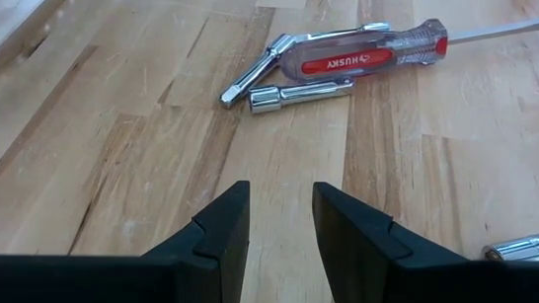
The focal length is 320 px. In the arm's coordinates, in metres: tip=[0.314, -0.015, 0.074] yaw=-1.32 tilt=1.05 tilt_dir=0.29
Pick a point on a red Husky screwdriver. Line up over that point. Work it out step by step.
Red Husky screwdriver: pixel (357, 54)
Going straight down, the gripper lands at: (281, 263)
Gap right in the image ~ 0.056 m
Gap up in the image ~ 0.120 m
Image right, in the arm's axes = (cos(yaw), sin(yaw)) = (cos(-1.32), sin(-1.32)) = (0.248, -0.969)
Image up, in the arm's axes = (-sin(yaw), cos(yaw)) = (0.969, 0.248)
Move = gap right * image right + gap up * image up = 0.056 * (0.248, -0.969) + 0.120 * (0.969, 0.248) = (0.130, -0.025) m
New position = tip + move = (0.314, -0.015) + (0.130, -0.025) = (0.444, -0.040) m
Length of the move = sqrt(0.130**2 + (-0.025)**2) = 0.132 m
Lined up to begin with (within 0.02 m)? 0.132 >= 0.02, so no
